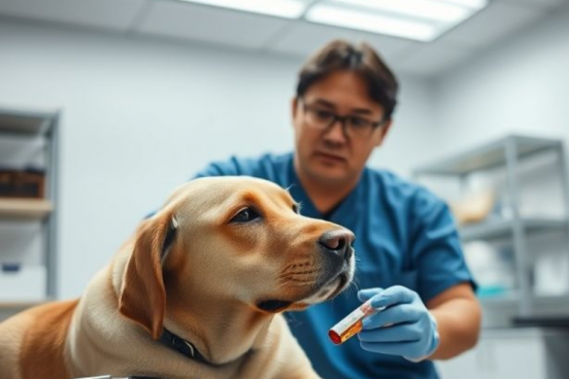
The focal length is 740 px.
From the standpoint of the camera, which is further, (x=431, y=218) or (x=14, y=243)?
(x=14, y=243)

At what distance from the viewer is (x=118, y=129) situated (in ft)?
12.1

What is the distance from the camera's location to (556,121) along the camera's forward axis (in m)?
3.65

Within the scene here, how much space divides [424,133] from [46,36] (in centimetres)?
224

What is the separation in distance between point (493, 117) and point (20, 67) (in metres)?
2.49

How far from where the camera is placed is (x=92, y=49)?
3.69 m

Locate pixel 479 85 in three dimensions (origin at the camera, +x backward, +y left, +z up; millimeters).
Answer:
(-4155, -1115, 591)

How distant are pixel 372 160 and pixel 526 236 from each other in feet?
3.14

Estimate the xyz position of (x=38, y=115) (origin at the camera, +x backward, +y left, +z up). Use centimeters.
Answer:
(-305, 101, 30)

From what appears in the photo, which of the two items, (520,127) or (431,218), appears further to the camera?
(520,127)

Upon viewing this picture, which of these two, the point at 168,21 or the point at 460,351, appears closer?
the point at 460,351

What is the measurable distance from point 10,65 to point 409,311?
119 inches

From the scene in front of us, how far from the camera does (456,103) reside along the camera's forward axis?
14.3 ft

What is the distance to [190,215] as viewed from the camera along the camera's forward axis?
861 millimetres

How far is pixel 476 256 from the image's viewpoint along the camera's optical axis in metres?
3.75

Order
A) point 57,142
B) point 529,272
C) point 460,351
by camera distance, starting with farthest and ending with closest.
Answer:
point 529,272 → point 57,142 → point 460,351

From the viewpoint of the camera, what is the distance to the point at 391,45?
3.93 metres

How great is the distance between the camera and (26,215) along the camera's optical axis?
3201mm

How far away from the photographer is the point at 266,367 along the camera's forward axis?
89 cm

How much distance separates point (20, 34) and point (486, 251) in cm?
254

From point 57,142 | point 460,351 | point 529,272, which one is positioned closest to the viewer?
point 460,351

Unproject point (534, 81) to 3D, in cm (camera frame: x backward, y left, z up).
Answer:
(-377, -130, 56)

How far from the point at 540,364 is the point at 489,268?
817mm
